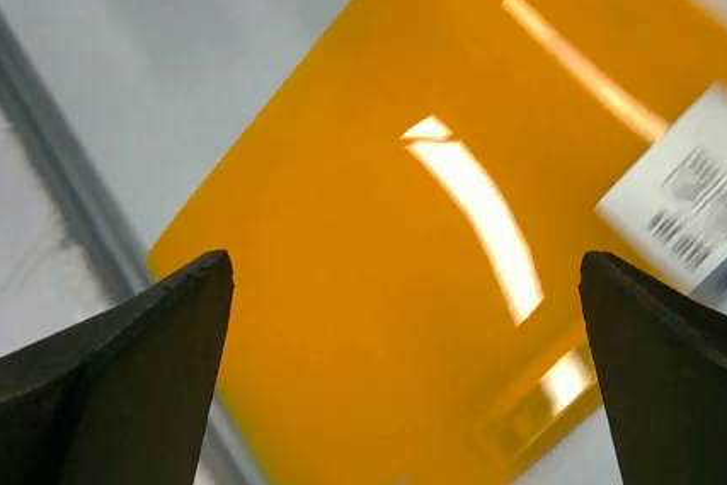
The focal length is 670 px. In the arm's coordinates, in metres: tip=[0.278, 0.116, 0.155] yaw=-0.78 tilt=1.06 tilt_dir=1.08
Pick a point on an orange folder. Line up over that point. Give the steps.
Orange folder: at (402, 218)
Going straight down, the gripper lands at: (581, 267)
Offset right in the image ≈ -0.090 m
Offset up in the image ≈ 0.025 m
Image right, in the arm's axes = (cos(yaw), sin(yaw)) = (cos(-0.78), sin(-0.78)) = (0.711, -0.703)
Image up, in the arm's axes = (-sin(yaw), cos(yaw)) = (0.703, 0.711)
Move = offset right × image right + offset up × image up = -0.090 × (0.711, -0.703) + 0.025 × (0.703, 0.711) = (-0.046, 0.081) m
Target = tip + move = (0.278, 0.116) + (-0.046, 0.081) = (0.232, 0.197) m
Length of the move = √((-0.046)² + 0.081²) = 0.093 m
Lined up already (within 0.02 m)? 0.093 ≥ 0.02, so no
